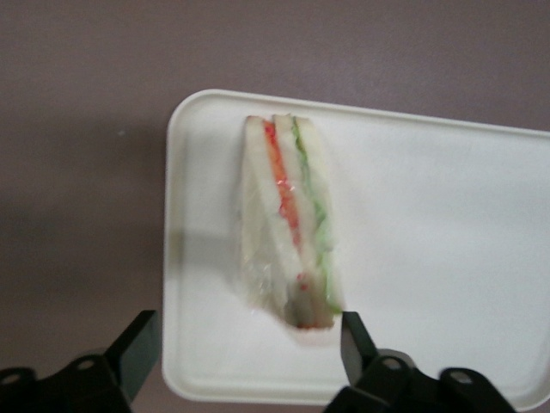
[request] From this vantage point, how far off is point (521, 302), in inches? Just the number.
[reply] 12.3
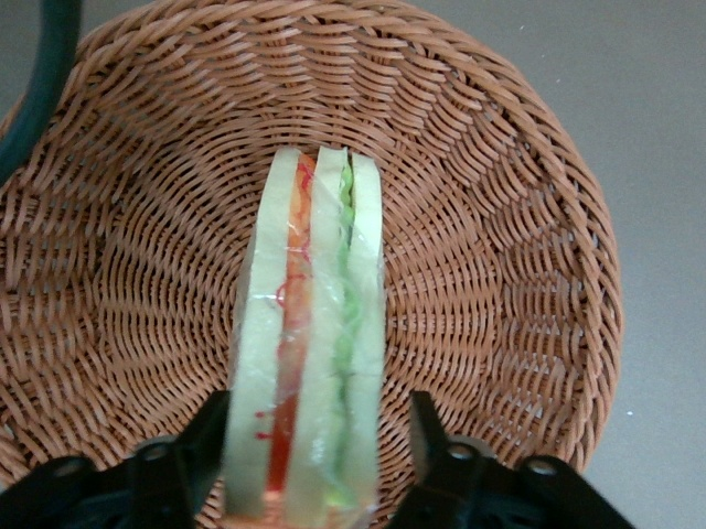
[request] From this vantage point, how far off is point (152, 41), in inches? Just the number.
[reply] 6.8
